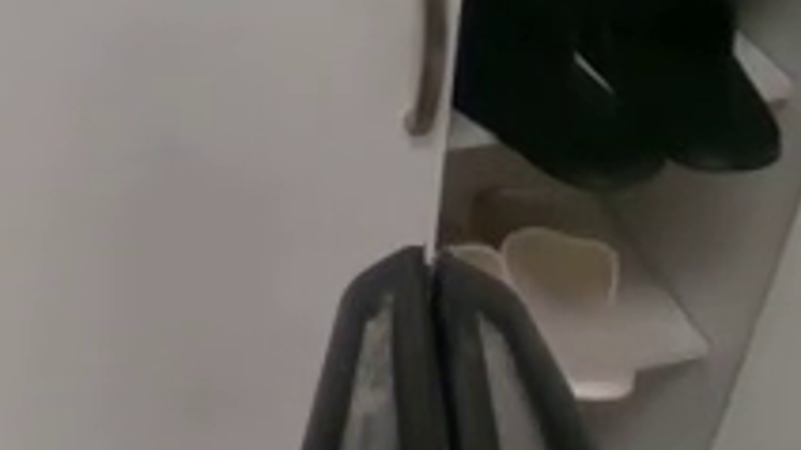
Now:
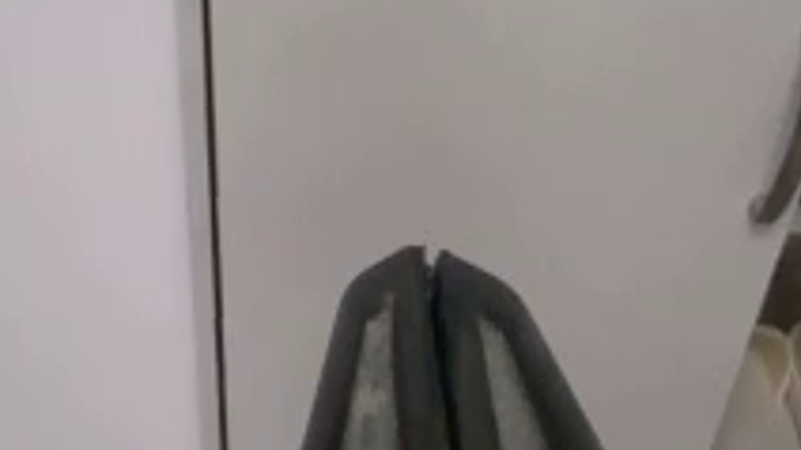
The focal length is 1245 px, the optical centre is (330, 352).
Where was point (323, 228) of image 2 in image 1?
out of view
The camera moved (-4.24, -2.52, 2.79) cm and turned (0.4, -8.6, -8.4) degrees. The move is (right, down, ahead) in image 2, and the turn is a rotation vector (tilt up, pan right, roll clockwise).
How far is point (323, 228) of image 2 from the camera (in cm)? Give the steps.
In image 1: out of view, so can't triangulate
Estimated depth ≈ 46.6 cm
